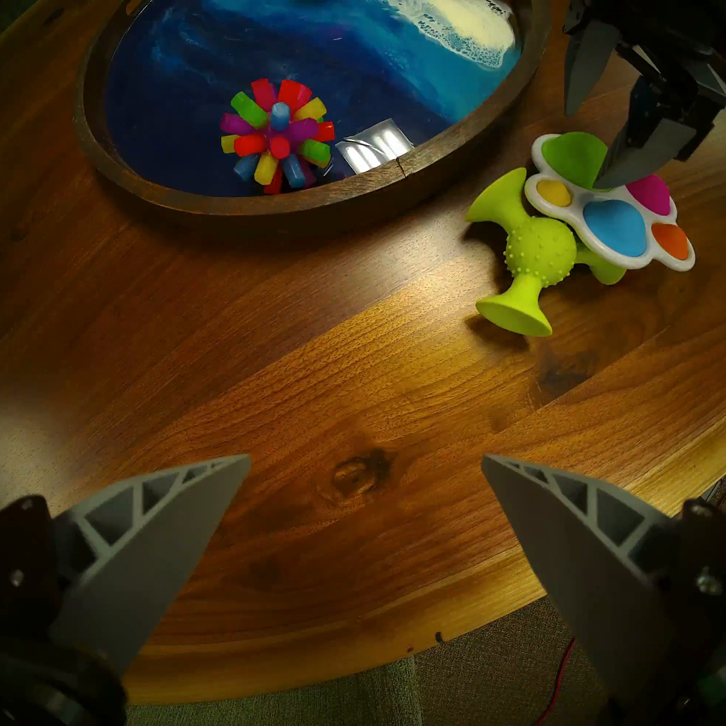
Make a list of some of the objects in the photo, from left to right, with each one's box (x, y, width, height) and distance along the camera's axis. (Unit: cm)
1. oval wooden tray: [74, 0, 476, 234]; 22.3 cm
2. lime green suction toy: [466, 168, 159, 168]; 21.5 cm

